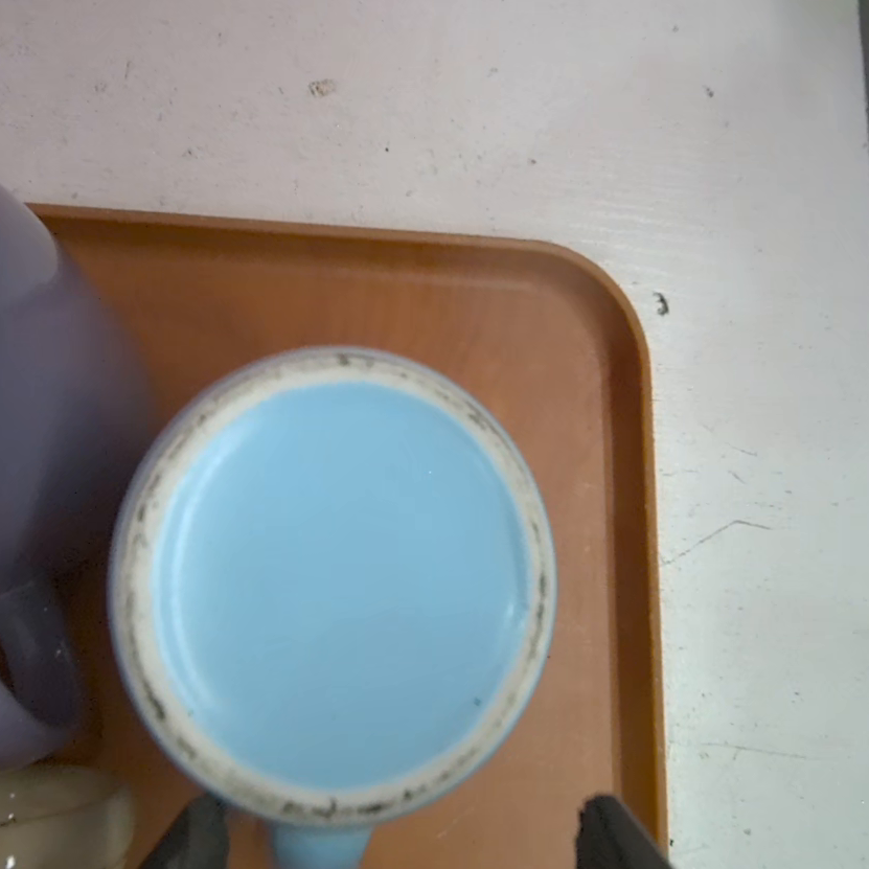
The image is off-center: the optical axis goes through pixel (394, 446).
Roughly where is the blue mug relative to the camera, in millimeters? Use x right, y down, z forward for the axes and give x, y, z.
(-8, 17, 93)
